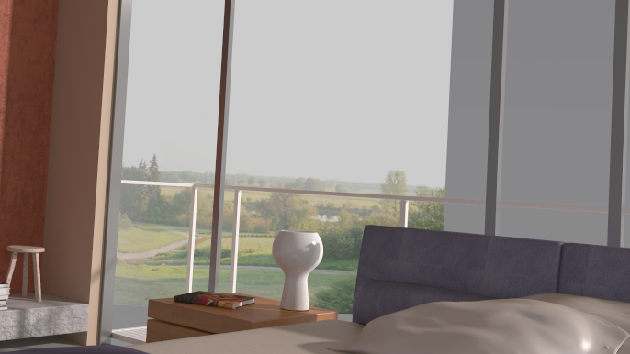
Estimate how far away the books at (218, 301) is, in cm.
363.3
